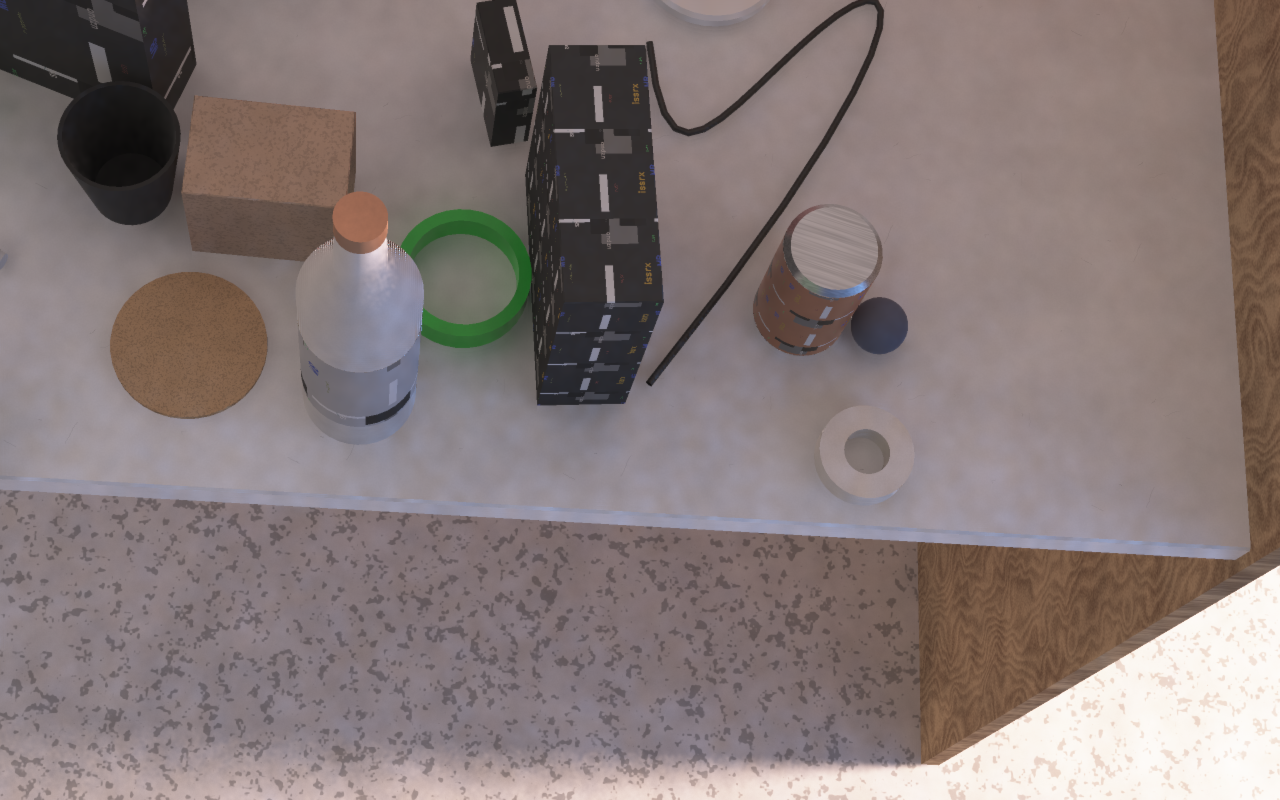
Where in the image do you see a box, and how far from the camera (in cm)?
[265, 176], 138.2 cm

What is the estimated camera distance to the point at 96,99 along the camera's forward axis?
4.627 feet

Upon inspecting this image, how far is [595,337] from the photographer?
1.336 m

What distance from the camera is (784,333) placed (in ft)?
4.800

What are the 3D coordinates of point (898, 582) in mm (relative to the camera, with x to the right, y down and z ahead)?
(293, 207, 2424)

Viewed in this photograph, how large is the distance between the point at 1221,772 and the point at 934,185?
1.116 metres

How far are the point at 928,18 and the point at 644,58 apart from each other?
345mm

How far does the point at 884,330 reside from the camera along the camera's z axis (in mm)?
1470

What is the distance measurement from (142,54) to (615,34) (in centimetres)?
35.4

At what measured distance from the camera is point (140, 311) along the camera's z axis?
4.733 feet

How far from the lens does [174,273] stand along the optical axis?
145.4 cm

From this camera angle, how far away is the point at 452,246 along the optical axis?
1.490 m

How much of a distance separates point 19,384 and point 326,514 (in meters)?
0.957

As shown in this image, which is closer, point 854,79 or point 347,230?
point 347,230

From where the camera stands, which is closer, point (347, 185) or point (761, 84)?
point (347, 185)

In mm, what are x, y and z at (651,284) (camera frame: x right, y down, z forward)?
(7, -69, 1286)

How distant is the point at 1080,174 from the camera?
5.150 ft

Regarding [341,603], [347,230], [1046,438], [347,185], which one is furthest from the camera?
[341,603]
